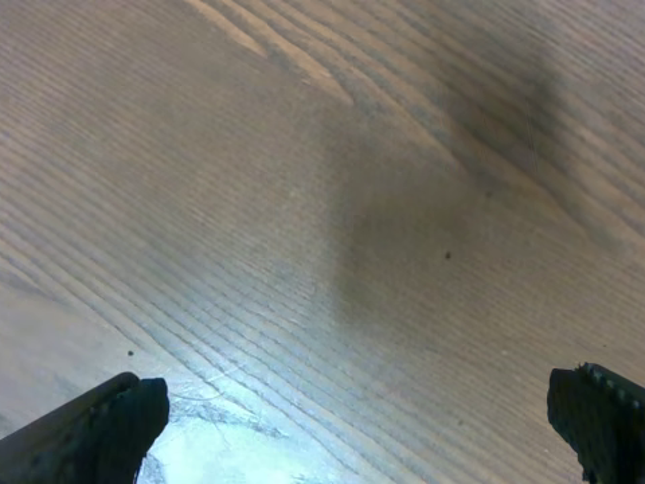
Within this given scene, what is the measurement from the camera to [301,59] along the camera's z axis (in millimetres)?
262

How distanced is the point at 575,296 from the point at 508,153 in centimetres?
9.2

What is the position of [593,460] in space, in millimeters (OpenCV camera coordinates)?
(53, 43, 80)

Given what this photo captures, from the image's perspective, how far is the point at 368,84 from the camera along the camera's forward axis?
0.260m

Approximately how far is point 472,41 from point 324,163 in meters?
0.120

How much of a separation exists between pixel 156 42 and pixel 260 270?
150 millimetres

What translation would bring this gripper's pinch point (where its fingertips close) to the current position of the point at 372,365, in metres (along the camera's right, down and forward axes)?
(0.021, 0.034, 0.145)

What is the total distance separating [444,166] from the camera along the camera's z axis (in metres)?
0.252

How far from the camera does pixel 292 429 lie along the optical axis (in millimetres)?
237

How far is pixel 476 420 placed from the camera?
0.768ft

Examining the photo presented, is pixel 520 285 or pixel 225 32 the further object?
pixel 225 32

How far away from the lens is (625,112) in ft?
0.831

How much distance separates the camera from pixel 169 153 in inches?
10.13

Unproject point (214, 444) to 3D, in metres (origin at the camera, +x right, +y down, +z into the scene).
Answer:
(-0.057, 0.108, 0.237)

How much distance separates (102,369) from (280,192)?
135 millimetres

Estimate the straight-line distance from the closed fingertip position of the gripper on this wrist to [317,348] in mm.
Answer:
149

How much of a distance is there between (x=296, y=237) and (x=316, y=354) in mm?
66

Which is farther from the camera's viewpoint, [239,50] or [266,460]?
[239,50]

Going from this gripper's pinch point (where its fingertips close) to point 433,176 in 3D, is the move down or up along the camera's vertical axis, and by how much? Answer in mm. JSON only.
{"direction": "up", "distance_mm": 72}

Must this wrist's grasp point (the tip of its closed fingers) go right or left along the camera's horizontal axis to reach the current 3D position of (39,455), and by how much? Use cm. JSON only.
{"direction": "left", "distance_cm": 4.9}

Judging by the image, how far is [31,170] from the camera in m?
0.258

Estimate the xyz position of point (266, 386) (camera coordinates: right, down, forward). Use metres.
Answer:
(-0.030, 0.078, 0.240)

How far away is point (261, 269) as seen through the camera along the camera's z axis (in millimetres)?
248

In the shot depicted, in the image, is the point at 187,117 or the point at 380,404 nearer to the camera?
the point at 380,404

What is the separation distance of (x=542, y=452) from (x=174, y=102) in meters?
0.288
